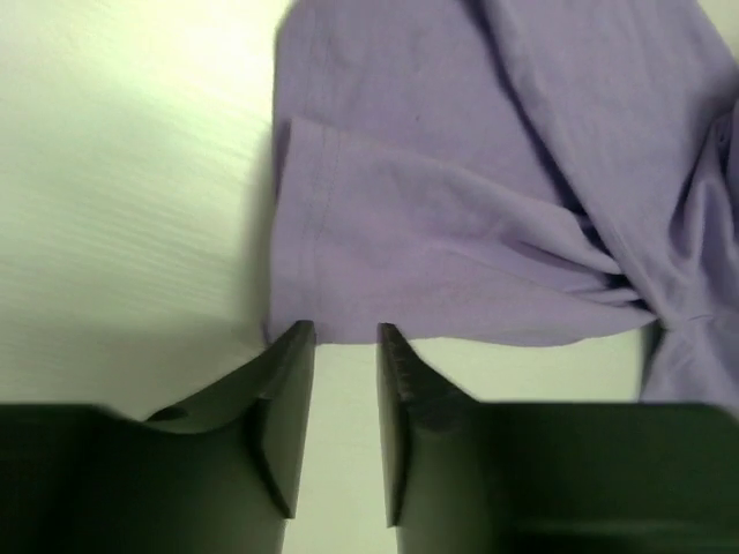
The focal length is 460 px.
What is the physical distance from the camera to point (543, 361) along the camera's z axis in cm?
29.8

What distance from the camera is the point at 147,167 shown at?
17.1cm

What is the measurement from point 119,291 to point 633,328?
30.6cm

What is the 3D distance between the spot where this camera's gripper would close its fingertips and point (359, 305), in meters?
0.05

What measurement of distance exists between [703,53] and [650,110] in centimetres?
5.5

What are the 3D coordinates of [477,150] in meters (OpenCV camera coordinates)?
(0.060, -0.067, 0.233)

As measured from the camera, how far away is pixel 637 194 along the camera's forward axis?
0.29 metres

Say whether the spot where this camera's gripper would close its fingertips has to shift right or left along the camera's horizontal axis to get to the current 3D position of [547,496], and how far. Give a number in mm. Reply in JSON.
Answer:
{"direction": "right", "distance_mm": 18}

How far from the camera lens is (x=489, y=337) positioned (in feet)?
0.88

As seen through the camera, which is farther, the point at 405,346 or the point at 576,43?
the point at 576,43

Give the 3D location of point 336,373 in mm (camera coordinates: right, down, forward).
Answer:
(-12, 47, 231)

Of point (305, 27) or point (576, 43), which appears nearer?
point (305, 27)

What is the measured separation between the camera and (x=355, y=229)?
19.7 centimetres

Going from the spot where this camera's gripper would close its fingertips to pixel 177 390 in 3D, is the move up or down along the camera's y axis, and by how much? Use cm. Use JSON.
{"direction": "down", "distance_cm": 3.1}

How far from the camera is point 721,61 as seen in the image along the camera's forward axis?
0.976 ft

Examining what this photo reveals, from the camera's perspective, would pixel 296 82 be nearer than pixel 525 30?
Yes

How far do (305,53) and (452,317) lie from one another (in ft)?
0.43

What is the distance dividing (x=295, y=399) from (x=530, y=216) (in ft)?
0.56

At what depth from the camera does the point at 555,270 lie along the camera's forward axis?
281mm

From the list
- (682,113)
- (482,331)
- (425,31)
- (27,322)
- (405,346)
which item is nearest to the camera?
(405,346)

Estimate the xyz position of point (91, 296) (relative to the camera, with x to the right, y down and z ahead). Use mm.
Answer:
(-104, 6, 174)

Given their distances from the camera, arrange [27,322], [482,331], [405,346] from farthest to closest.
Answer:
[482,331] → [27,322] → [405,346]

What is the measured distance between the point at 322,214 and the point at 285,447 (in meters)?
0.11

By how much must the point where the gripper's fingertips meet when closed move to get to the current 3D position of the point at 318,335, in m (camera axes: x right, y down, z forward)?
(-0.012, 0.006, 0.041)

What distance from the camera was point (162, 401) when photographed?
0.20m

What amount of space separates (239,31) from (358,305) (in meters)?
0.12

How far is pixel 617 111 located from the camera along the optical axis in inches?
10.51
